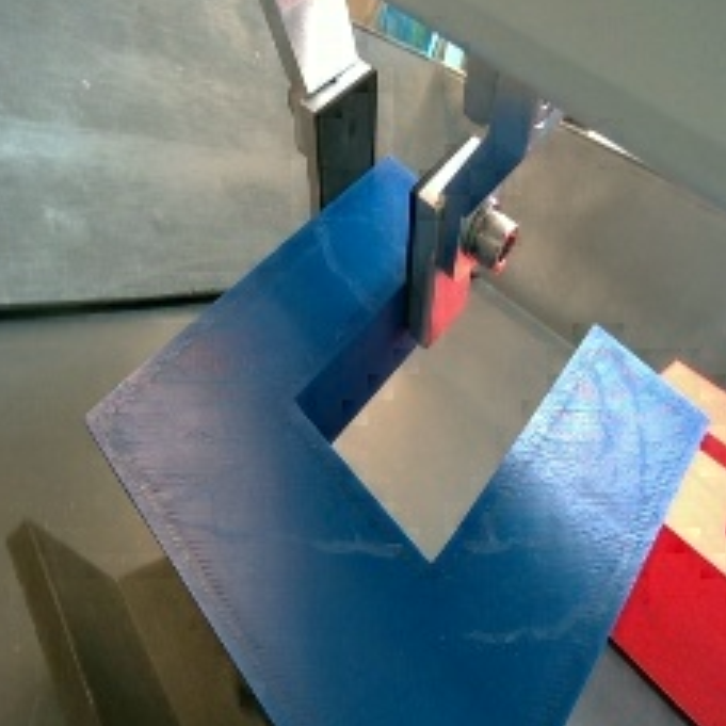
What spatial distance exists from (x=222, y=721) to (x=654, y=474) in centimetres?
12.5

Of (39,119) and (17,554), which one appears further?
(39,119)

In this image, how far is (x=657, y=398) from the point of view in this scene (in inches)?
4.46

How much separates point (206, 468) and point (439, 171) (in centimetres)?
7.0

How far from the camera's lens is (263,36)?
41.1cm

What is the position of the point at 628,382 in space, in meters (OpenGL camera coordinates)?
(0.061, -0.003, -0.115)

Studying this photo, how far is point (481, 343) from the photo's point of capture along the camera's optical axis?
0.44 metres

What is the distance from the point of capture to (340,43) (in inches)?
5.12

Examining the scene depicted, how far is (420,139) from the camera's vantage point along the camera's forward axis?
548mm

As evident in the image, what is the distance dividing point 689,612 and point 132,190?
332 mm

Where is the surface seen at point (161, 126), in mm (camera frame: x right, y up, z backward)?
(-132, 116, -326)

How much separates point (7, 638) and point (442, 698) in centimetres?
13.7

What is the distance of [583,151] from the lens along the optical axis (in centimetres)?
51.8

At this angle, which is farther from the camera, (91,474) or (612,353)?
(91,474)

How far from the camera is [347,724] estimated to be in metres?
0.08

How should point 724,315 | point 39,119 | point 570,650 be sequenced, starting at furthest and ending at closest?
1. point 724,315
2. point 39,119
3. point 570,650

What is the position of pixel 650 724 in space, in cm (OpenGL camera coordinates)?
(11.9, -11.2, -20.3)

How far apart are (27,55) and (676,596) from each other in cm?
38.4

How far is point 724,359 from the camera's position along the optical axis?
44.2 centimetres

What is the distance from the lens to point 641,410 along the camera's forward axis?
11.2cm

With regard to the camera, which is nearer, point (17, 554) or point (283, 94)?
point (17, 554)

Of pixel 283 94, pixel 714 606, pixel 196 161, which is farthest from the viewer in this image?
pixel 283 94

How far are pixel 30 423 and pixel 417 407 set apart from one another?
0.21 meters
